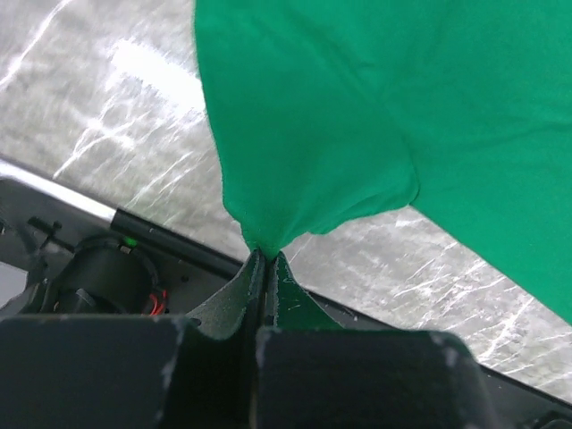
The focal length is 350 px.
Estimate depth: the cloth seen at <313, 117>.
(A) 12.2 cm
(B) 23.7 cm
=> (B) 23.7 cm
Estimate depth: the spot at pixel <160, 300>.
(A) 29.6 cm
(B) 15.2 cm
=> (A) 29.6 cm
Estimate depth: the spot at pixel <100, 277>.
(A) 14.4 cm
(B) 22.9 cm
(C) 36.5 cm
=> (B) 22.9 cm
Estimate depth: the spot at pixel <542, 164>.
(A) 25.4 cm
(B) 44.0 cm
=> (A) 25.4 cm
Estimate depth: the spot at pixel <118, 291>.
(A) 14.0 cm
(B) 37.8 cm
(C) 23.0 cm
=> (C) 23.0 cm
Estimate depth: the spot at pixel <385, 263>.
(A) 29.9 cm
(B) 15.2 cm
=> (A) 29.9 cm
